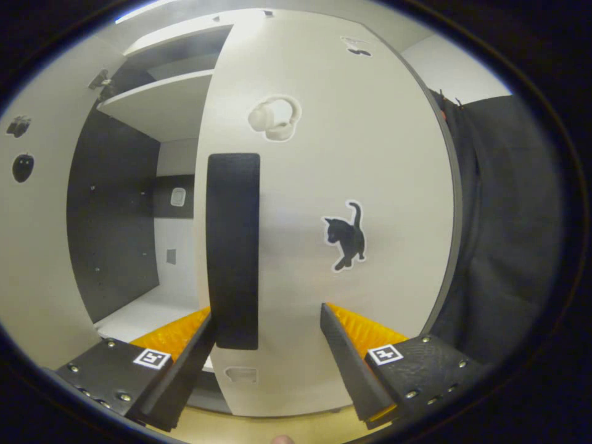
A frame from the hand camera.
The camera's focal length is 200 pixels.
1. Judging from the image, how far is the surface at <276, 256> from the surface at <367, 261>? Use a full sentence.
Measured in 3D, the distance from the surface at <276, 256> to the surface at <367, 261> is 7.4 cm.
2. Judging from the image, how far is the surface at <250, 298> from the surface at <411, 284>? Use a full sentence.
Measured in 3D, the distance from the surface at <250, 298> to the surface at <411, 284> is 14.9 cm.
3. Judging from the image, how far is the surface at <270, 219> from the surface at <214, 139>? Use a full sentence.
Measured in 3D, the distance from the surface at <270, 219> to the surface at <214, 139> is 8.5 cm.
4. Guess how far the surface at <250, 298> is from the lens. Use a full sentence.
The z-distance from the camera to the surface at <250, 298> is 10.8 cm.
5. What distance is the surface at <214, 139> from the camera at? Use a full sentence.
The estimated depth of the surface at <214, 139> from the camera is 13.4 cm.
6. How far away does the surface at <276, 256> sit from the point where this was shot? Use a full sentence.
The surface at <276, 256> sits 14.4 cm from the camera.
